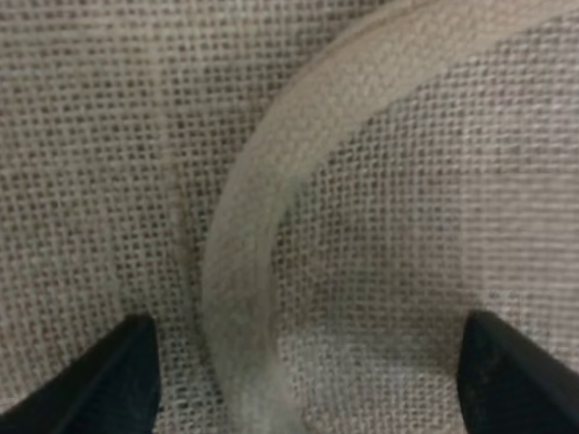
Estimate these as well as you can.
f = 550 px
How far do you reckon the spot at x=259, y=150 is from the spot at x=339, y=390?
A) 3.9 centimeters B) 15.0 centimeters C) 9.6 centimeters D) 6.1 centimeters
D
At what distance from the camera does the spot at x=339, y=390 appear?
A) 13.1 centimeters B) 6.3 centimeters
A
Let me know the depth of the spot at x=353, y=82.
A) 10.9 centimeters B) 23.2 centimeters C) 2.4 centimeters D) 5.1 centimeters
A
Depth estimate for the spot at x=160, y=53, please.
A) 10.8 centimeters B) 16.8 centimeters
A
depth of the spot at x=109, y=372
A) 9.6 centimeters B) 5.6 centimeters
A
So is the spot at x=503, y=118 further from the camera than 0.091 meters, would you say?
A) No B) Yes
B
